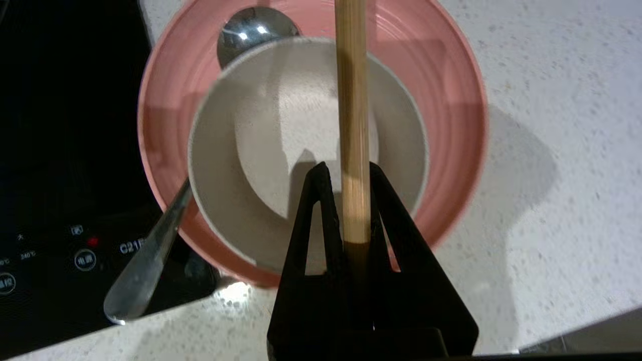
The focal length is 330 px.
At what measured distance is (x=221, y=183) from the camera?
181 mm

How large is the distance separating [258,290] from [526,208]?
0.604 feet

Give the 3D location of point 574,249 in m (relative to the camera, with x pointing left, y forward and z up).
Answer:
(-0.166, 0.211, -0.042)

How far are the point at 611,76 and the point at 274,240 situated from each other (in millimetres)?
244

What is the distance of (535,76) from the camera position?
0.21 metres

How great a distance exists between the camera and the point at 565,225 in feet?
0.69

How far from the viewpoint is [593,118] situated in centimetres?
21.2

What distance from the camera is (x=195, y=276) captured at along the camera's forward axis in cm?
20.1

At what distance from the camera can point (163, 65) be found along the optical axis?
18.8cm

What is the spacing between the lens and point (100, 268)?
0.20m

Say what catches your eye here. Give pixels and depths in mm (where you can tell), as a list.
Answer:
- salmon-pink plate (451, 100): 203 mm
- black cooktop (60, 125): 203 mm
- cream-white bowl (261, 151): 205 mm
- wooden chopstick (352, 121)
- metal spoon (150, 250): 167 mm

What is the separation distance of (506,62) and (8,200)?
32.7 centimetres

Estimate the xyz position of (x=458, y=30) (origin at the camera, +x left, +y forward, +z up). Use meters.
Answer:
(-0.079, 0.184, 0.088)

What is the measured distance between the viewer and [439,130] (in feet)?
0.69
